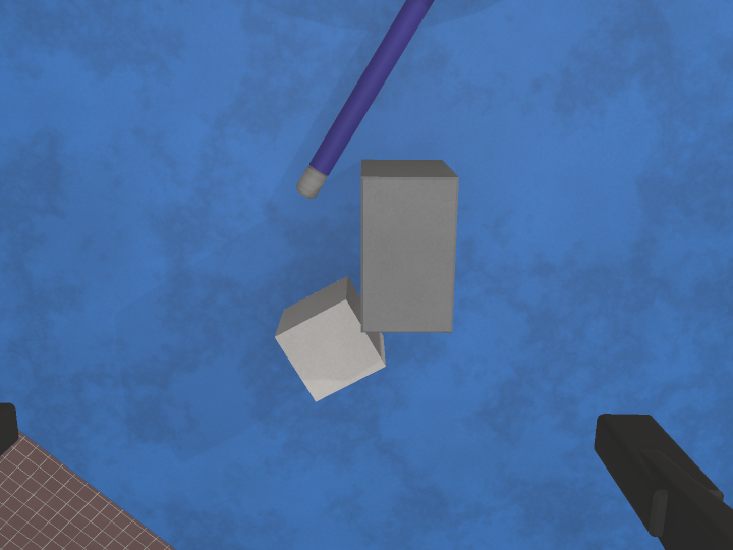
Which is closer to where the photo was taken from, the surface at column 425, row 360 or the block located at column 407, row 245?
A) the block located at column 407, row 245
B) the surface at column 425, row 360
A

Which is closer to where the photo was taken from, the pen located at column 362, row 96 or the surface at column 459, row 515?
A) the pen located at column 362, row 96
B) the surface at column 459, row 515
A

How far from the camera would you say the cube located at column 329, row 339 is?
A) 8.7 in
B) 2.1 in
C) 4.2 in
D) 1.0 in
A

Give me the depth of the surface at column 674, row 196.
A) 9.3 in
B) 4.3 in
A

